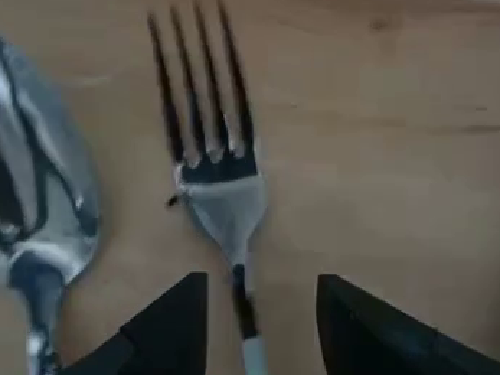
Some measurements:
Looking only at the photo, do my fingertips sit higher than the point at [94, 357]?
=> yes
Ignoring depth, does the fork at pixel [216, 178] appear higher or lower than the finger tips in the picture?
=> higher
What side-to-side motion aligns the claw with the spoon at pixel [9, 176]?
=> left 59 millimetres
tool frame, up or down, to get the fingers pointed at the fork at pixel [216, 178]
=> up
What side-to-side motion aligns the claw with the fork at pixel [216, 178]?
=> left 12 millimetres
